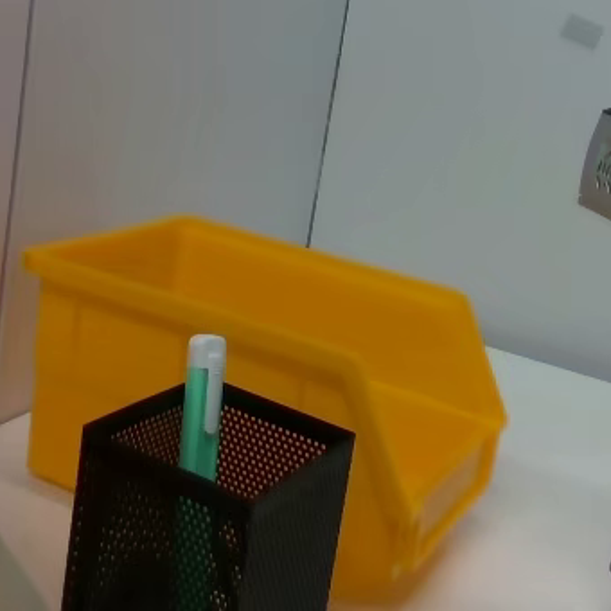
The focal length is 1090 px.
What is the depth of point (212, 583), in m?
0.358
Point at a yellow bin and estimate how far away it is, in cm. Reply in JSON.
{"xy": [390, 385], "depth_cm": 59.8}
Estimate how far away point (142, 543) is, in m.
0.370
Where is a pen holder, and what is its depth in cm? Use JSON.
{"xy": [164, 538], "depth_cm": 36.6}
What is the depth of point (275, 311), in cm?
62.3
